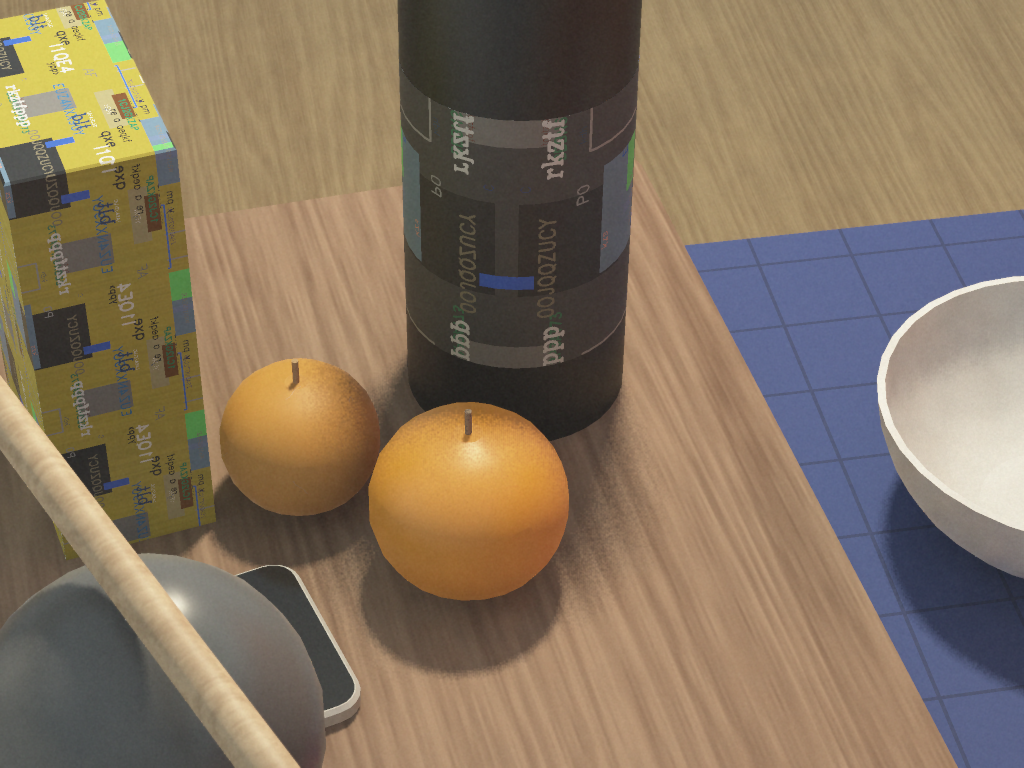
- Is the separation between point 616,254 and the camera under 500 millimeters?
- no
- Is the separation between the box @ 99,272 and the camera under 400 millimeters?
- no
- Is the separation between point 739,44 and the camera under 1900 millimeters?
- no
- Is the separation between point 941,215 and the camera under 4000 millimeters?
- yes
